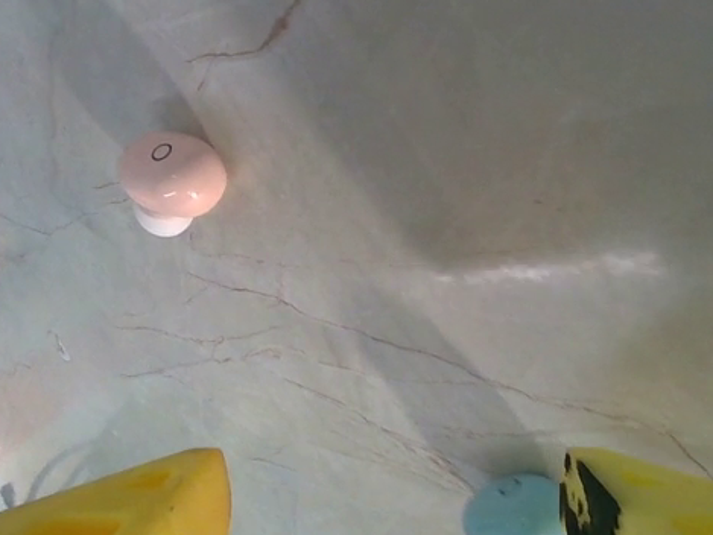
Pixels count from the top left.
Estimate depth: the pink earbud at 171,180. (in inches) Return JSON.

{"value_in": 4.3}

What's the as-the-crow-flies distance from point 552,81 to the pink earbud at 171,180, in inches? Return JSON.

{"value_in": 2.7}

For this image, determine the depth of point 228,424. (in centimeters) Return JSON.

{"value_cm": 17.0}

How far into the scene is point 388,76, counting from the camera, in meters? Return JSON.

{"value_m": 0.089}

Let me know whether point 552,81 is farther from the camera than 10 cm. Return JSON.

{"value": false}

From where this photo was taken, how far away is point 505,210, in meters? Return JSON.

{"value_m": 0.089}

